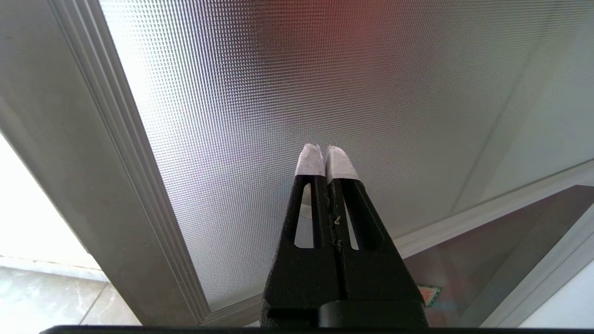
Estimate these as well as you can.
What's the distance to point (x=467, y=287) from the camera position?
59.6 centimetres.
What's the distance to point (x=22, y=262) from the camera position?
122.6 centimetres.
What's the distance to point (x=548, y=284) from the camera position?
52.7 centimetres.
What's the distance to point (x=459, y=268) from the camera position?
56.4 centimetres.
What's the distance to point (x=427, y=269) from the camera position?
58.5 centimetres.
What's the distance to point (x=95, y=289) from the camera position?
120.6 centimetres.
